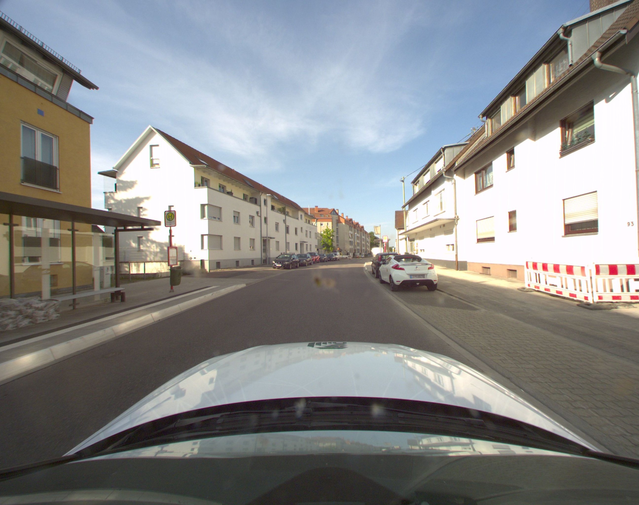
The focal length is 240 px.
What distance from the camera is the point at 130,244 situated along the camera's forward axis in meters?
22.3

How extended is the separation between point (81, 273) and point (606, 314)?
17.5 metres

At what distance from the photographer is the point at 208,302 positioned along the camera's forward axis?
7.67 meters

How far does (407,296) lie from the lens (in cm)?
798

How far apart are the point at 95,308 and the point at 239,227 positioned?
20481 millimetres

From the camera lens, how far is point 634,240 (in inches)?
246

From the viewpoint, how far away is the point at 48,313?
17.9 feet

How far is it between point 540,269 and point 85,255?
17.5 m

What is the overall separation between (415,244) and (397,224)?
82.7 feet

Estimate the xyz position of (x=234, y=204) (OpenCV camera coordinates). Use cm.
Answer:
(-959, -493, 2548)

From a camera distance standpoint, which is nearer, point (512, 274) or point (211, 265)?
point (512, 274)

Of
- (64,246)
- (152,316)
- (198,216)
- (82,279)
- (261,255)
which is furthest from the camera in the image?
(261,255)

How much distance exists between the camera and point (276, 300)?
7588mm

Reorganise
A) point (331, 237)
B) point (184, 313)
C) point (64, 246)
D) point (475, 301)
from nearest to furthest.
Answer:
point (184, 313) < point (475, 301) < point (64, 246) < point (331, 237)

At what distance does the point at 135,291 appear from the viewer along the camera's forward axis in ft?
32.0

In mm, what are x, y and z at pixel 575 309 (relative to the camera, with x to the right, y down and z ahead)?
(6103, 1384, 5797)

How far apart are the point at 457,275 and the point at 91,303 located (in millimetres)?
15362

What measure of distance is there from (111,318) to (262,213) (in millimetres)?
26811

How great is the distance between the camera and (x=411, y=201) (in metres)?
24.3

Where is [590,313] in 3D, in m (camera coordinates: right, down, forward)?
(5.96, 1.39, 5.36)

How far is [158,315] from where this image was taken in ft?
19.3

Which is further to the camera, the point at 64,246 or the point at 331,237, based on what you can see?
the point at 331,237

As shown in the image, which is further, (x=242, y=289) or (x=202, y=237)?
(x=202, y=237)
